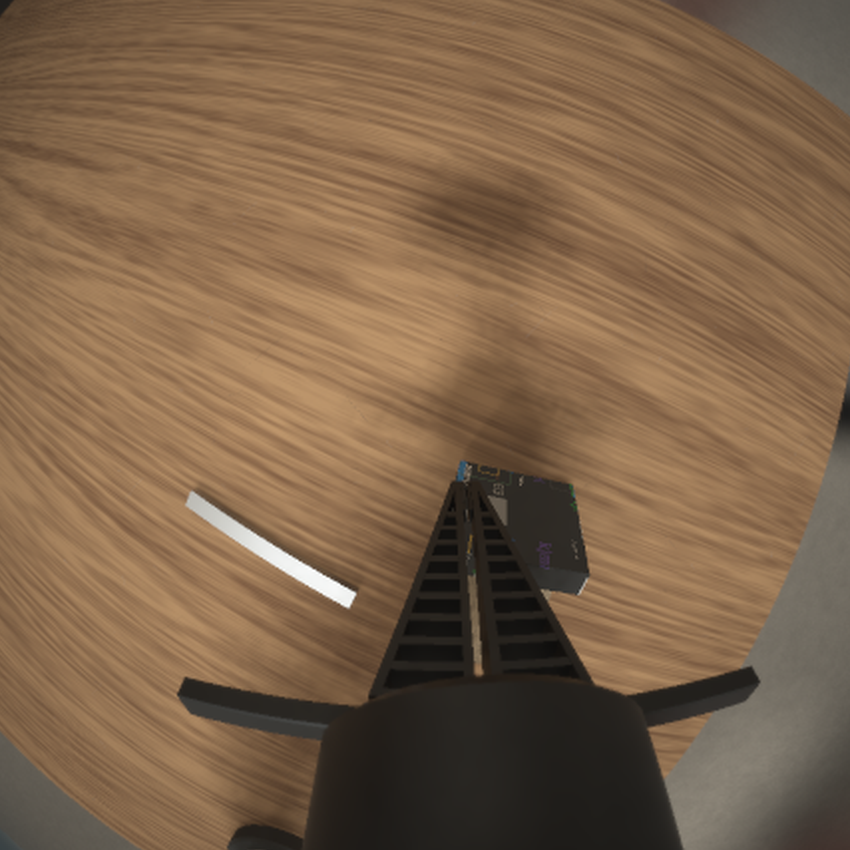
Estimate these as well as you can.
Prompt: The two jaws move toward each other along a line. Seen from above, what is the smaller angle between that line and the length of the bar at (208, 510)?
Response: 26°.

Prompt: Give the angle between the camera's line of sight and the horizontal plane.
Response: 86°.

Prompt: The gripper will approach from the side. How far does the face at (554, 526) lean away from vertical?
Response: 26°.

